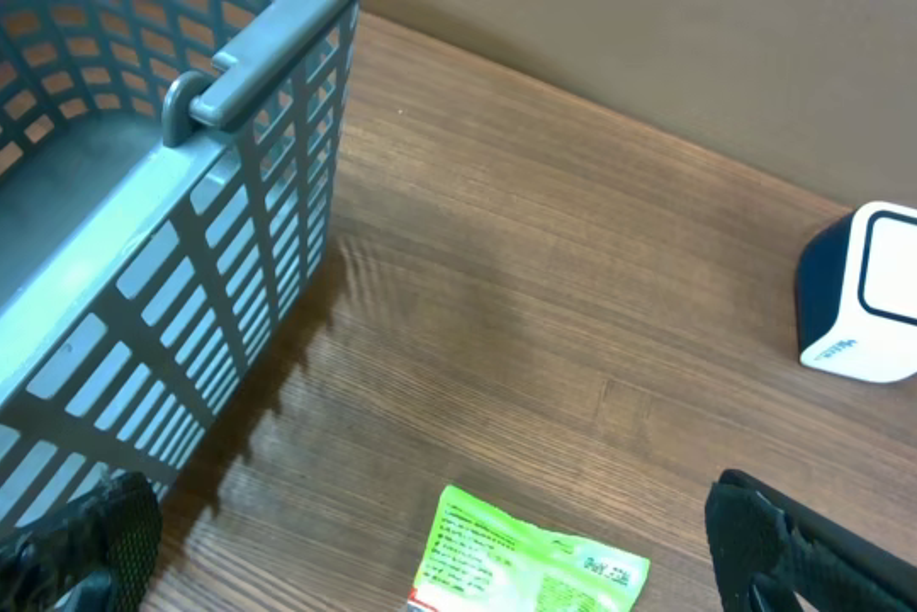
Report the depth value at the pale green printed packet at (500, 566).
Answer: 34.2 cm
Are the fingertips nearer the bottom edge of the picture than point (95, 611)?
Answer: no
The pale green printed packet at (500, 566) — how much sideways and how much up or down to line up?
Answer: right by 4.1 cm, down by 22.4 cm
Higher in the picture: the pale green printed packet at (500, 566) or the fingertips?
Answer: the fingertips
